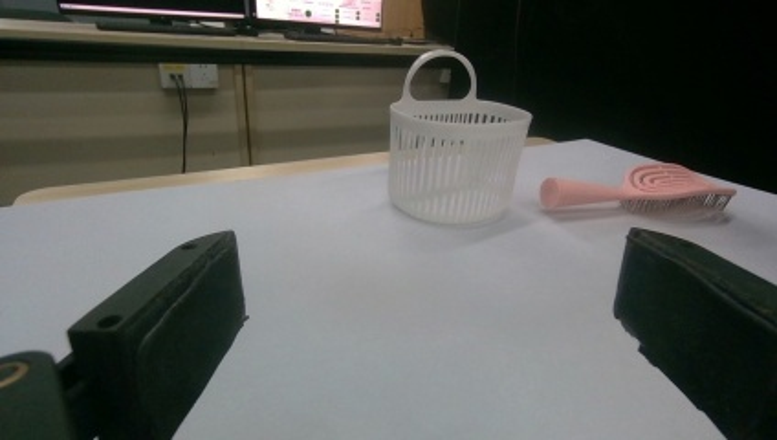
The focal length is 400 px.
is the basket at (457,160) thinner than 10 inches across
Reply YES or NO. YES.
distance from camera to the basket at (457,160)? Approximately 32.7 centimetres.
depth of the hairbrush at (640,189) It's roughly 41.5 centimetres from the lens.
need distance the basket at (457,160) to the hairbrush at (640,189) My estimate is 22.7 centimetres.
